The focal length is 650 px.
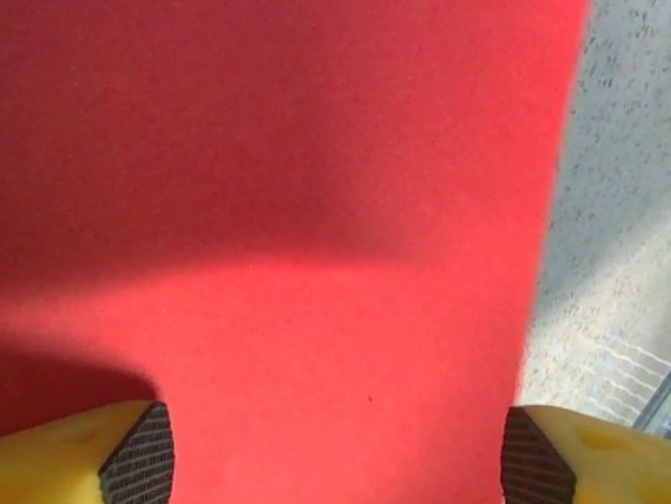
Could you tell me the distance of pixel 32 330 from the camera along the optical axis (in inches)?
3.08

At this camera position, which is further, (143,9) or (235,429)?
(235,429)

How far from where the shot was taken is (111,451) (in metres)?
0.08

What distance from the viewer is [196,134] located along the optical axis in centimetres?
8.3

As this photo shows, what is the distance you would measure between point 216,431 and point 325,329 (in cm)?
2.5

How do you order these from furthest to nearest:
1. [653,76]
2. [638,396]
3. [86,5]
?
[638,396] > [653,76] > [86,5]

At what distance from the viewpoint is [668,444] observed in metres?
0.08

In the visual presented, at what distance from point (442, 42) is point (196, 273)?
0.190ft

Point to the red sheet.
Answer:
(245, 128)

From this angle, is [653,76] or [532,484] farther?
[653,76]

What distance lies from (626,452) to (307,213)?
0.05 m

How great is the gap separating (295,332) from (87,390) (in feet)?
0.12

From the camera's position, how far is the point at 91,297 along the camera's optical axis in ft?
0.27

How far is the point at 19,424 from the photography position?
0.269ft

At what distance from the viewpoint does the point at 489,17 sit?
119 mm

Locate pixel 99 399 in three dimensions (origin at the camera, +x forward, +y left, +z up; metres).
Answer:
(0.089, 0.032, -0.020)

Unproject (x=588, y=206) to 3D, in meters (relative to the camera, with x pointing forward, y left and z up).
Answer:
(0.230, -0.089, 0.016)

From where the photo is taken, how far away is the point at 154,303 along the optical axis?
8.9 cm
